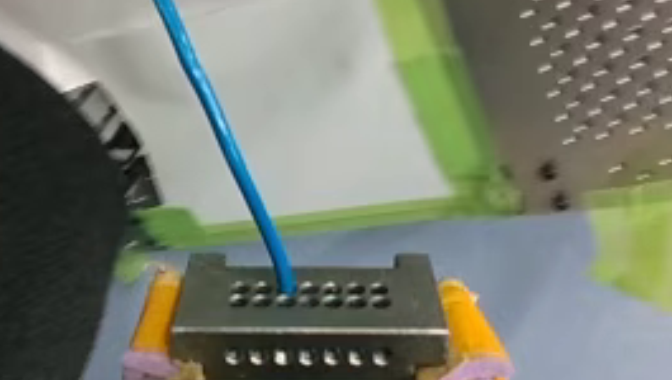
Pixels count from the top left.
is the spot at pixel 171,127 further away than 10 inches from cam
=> yes
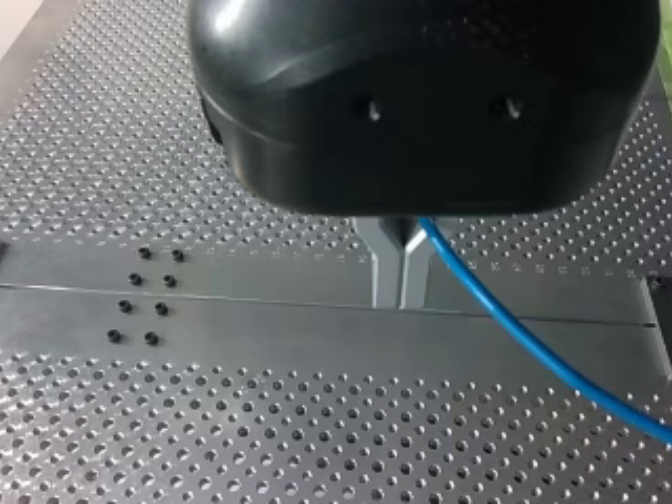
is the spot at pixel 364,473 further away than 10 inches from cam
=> yes
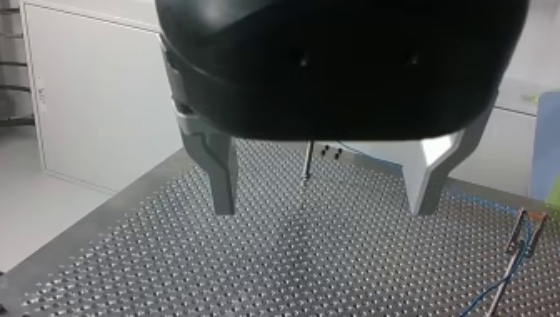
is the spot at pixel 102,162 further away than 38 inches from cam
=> yes
